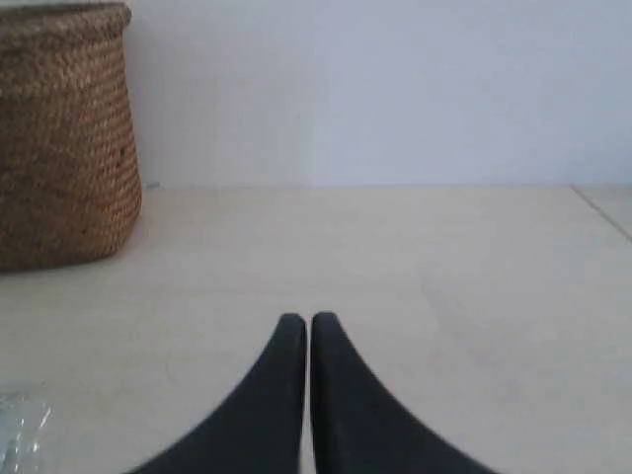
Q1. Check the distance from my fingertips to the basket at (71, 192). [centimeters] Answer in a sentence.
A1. Measured from the fingertips, the basket at (71, 192) is 43.8 cm away.

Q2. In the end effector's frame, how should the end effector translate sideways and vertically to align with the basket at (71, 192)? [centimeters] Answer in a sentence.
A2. The in-plane displacement from the gripper axis to the basket at (71, 192) amounts to 23.5 cm left and 7.5 cm down.

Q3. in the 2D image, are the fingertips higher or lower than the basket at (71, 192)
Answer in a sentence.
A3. In the 2D image, the fingertips appear lower than the basket at (71, 192).

